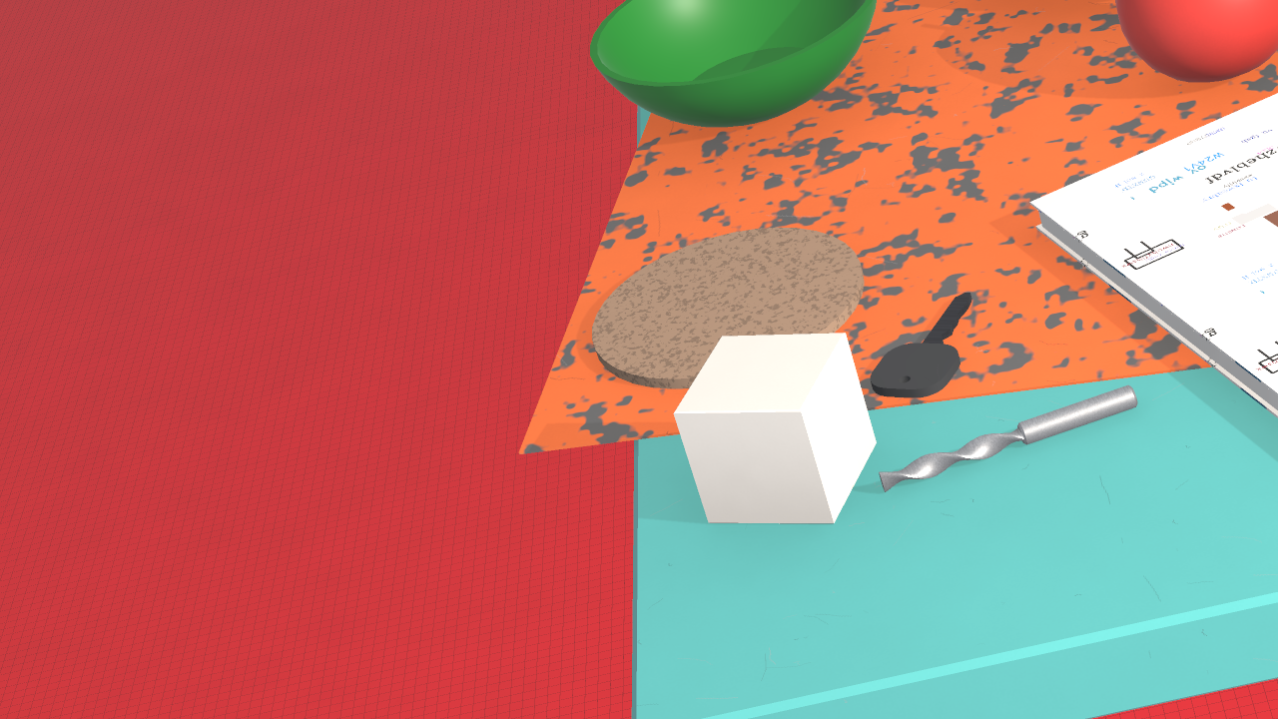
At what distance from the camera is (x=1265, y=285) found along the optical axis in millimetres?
918

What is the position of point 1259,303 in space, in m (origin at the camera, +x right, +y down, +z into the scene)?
(0.191, -0.017, 0.910)

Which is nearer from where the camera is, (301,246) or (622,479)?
(622,479)

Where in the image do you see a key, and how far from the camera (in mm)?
[922, 359], 950 mm

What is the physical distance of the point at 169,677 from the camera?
215.2 cm

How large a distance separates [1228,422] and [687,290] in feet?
0.73

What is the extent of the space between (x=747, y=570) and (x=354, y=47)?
2.24 m

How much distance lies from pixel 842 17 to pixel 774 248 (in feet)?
0.52

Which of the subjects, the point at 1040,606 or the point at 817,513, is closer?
the point at 1040,606

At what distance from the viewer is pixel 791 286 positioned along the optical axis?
3.323 feet

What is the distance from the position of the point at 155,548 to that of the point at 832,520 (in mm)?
1491

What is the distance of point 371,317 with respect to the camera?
2.54 meters

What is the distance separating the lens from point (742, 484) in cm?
89.7

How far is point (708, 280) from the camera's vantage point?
1.03 metres

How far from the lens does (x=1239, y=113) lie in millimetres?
1015

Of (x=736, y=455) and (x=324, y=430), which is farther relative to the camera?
(x=324, y=430)

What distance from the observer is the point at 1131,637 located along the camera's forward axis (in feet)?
2.66

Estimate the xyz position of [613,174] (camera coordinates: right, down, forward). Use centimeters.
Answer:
(-2.3, -16.6, 265.1)
